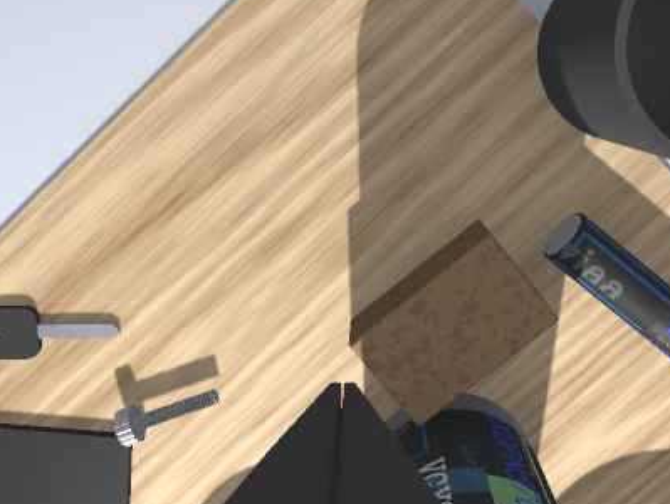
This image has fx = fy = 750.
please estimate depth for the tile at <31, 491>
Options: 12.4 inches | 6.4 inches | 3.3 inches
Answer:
12.4 inches
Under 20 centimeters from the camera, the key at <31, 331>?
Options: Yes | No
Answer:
No
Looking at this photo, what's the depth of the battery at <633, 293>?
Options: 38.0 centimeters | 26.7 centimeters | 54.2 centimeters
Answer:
26.7 centimeters
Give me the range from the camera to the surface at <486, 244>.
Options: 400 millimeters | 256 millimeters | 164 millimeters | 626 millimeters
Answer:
256 millimeters
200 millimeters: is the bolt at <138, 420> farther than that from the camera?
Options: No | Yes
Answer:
Yes
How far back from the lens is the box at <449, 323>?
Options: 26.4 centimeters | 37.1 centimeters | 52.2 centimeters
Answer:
26.4 centimeters
